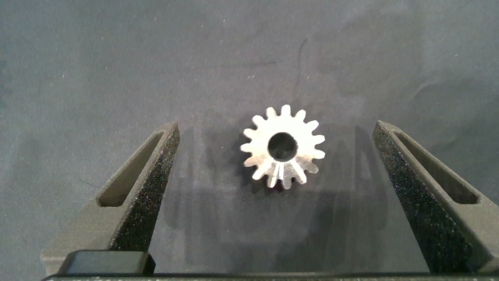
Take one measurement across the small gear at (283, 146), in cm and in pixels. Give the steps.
True size ≈ 3.7 cm
Edges: (247, 158), (317, 135)
Apparent size = √((317 − 247)² + (158 − 135)²) = 74 px
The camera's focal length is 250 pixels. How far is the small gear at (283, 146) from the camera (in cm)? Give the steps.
Distance = focal length × true size / apparent size = 250 × 3.7 / 74 = 12.5 cm
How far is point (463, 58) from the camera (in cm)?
14.8
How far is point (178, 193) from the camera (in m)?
0.16
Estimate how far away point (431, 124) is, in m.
0.15
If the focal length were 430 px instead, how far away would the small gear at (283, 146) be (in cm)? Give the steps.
Distance = focal length × true size / apparent size = 430 × 3.7 / 74 = 21.5 cm
